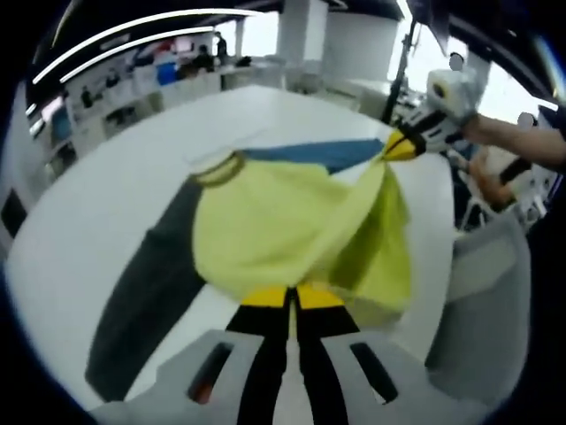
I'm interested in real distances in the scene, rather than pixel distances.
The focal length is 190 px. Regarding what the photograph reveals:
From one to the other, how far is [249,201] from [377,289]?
0.794 feet

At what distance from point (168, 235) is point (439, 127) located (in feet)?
1.441

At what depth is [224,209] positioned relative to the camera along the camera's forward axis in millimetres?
299

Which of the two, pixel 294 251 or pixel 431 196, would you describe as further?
pixel 431 196

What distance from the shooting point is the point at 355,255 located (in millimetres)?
244

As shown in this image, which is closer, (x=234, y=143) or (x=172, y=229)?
(x=172, y=229)

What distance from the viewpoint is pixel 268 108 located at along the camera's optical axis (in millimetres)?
677

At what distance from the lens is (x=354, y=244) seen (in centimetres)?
25.1

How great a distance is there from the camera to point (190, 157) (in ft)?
1.330

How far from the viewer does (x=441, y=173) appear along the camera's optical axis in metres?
0.482

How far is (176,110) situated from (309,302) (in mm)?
941

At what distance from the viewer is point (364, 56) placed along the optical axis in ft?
10.392

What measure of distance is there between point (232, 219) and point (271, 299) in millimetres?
215

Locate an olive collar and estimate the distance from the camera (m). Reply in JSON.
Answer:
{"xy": [216, 171], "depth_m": 0.369}

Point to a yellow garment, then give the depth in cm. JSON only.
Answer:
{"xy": [283, 226], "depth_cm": 28.5}

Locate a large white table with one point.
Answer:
(107, 196)

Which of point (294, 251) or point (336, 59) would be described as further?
point (336, 59)

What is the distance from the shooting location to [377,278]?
225 mm

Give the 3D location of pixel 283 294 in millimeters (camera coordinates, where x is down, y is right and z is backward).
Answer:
(49, -4, -97)

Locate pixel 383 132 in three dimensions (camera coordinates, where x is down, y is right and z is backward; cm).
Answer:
(-29.0, 36.5, -62.9)

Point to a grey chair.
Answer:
[478, 301]
